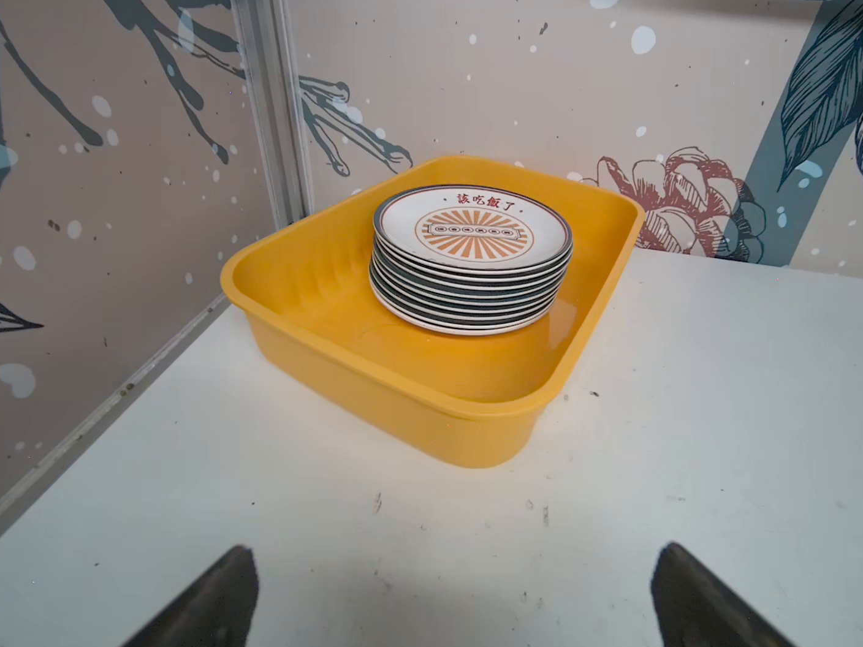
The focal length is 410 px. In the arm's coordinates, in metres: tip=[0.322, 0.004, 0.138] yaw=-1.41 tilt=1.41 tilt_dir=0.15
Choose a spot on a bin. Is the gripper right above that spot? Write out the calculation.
Bin: at (376, 377)
Where the gripper would land: below the picture
Offset right in the picture: about -0.035 m
Offset up in the picture: about 0.116 m
Picture right, in the arm's axes = (cos(yaw), sin(yaw)) = (cos(-1.41), sin(-1.41)) = (0.160, -0.987)
Picture up, in the arm's axes = (-sin(yaw), cos(yaw)) = (0.987, 0.160)
Move = offset right * picture right + offset up * picture up = -0.035 * (0.160, -0.987) + 0.116 * (0.987, 0.160) = (0.109, 0.053) m
New position = tip + move = (0.322, 0.004) + (0.109, 0.053) = (0.431, 0.057) m
Distance to move = sqrt(0.109^2 + 0.053^2) = 0.121 m
Lined up (within 0.02 m)? 0.121 >= 0.02, so no
